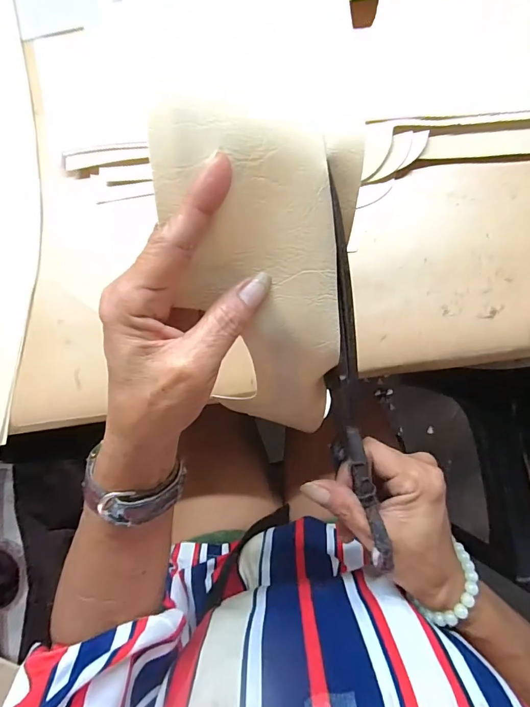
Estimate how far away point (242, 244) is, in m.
0.19
